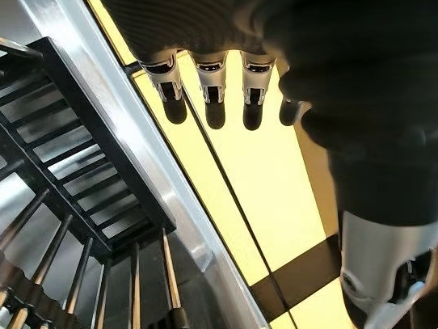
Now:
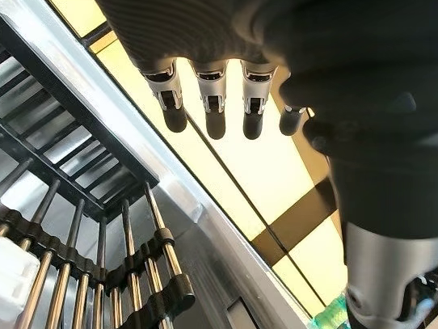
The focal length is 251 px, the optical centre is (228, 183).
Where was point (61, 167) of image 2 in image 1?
[79, 201]
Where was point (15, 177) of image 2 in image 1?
[28, 215]
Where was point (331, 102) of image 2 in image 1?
on the gripper
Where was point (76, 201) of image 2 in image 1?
[84, 239]
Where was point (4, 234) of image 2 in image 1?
[0, 306]
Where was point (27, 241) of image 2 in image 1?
[24, 312]
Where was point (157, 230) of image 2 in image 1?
[171, 311]
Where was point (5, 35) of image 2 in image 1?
[49, 59]
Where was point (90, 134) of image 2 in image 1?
[114, 170]
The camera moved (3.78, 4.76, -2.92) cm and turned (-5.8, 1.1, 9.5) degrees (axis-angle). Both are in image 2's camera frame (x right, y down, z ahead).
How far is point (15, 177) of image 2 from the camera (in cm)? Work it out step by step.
Same point in image 1: (28, 215)
Lens distortion: small
With the camera's turn undone = (28, 215) rotated by (5.8, -1.1, -9.5) degrees = (29, 223)
Shift in y = 223 − 177 = 46 px
Pixels from centre = 223 − 183 = 40 px
Depth = (focal length × move down − pixels from centre × move ahead) / shift = (251 × 4.76 − 40 × (-2.92)) / 46 = (1194.76 − (-116.8)) / 46 = 1311.56 / 46 = 28.5 cm
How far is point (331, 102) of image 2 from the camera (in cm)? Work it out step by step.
Same point in image 1: it moves with the camera, so can't triangulate
Depth by eye ≈ 6.1 cm
